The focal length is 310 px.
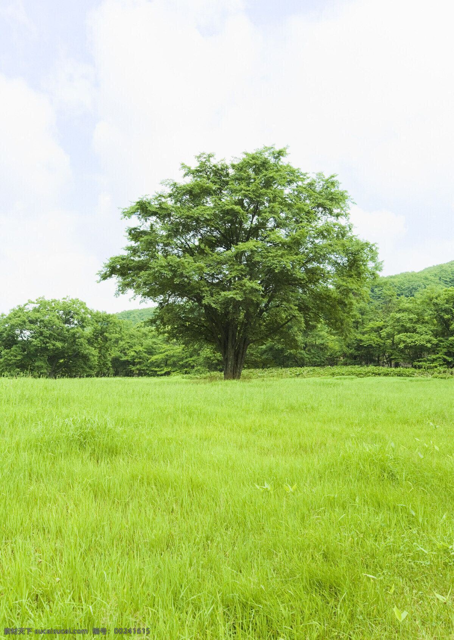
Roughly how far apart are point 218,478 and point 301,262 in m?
16.3

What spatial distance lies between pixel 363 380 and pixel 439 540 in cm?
2099

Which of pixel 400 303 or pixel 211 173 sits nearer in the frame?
pixel 211 173

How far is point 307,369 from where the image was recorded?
35531mm

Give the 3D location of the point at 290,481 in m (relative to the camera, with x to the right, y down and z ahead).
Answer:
(0.60, 1.53, 2.97)

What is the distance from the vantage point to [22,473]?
9.55 ft

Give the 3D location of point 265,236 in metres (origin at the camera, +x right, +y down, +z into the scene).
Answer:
(2.45, -5.35, 20.00)

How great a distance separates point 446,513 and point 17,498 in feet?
10.9

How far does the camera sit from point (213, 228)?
837 inches

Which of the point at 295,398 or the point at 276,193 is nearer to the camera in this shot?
the point at 295,398

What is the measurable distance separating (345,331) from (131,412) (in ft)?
66.4

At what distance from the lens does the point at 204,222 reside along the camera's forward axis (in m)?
19.6

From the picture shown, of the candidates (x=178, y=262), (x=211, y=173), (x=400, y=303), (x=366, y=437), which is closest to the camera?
(x=366, y=437)

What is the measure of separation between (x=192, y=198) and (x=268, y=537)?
20547 mm

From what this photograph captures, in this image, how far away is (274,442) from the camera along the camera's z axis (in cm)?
428

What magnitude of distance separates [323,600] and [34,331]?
53.0 m

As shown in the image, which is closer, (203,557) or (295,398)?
(203,557)

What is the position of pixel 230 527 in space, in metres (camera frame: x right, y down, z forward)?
(0.03, 1.47, 2.21)

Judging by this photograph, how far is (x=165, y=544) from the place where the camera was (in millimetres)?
2037

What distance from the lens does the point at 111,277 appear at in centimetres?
2044

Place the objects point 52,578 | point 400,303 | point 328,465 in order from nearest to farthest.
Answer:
point 52,578, point 328,465, point 400,303

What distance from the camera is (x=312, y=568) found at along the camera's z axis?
5.69 ft

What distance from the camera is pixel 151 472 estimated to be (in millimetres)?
3088
